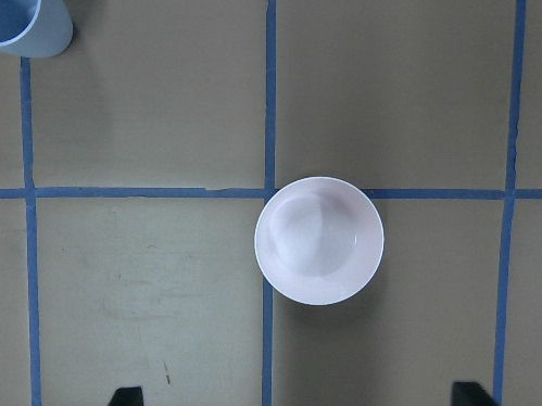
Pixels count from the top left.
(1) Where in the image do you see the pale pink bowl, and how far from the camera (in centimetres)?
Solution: column 319, row 241, 51 cm
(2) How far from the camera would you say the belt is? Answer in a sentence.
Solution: I'd need a view that shows the belt, and this one doesn't.
